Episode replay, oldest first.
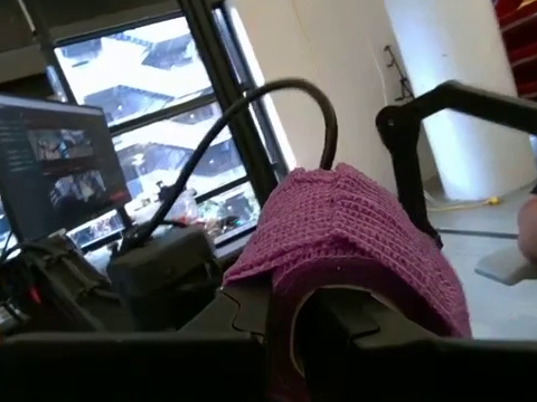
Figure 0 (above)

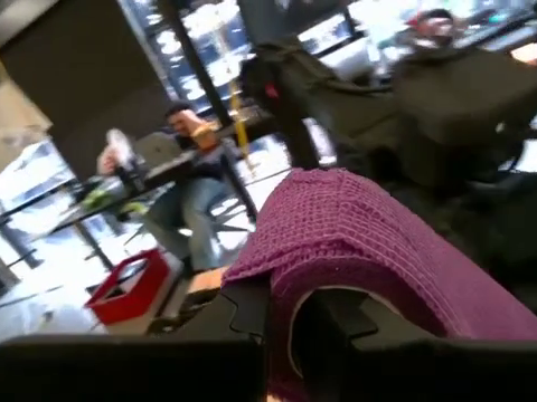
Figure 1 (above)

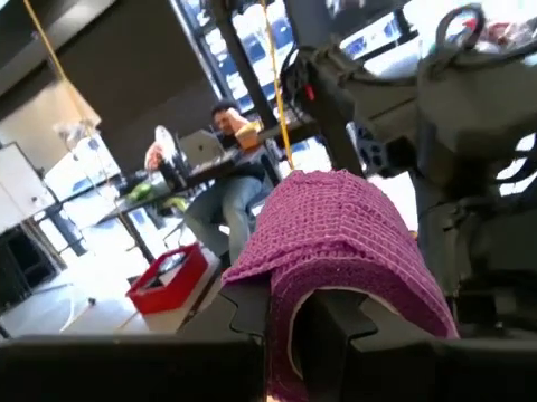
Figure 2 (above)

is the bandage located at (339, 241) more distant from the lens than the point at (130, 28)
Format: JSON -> {"result": false}
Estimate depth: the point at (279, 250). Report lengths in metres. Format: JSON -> {"result_m": 0.08}
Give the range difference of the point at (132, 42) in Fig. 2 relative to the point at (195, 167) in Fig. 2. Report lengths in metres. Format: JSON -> {"result_m": 0.90}
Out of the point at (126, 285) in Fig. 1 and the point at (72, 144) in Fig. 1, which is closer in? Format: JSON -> {"result": "point at (126, 285) in Fig. 1"}
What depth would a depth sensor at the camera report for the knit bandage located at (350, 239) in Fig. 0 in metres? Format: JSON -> {"result_m": 0.08}
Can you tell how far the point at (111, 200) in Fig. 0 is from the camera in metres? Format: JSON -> {"result_m": 1.14}
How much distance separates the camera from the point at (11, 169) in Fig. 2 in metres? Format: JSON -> {"result_m": 3.81}
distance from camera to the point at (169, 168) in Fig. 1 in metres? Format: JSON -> {"result_m": 2.05}
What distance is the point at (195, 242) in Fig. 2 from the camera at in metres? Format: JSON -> {"result_m": 2.99}
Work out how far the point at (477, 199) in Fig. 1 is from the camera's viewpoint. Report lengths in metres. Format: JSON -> {"result_m": 0.24}
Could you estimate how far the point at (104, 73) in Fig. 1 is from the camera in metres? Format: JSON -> {"result_m": 3.12}
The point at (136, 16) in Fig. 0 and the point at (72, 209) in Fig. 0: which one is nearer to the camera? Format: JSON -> {"result": "point at (72, 209) in Fig. 0"}
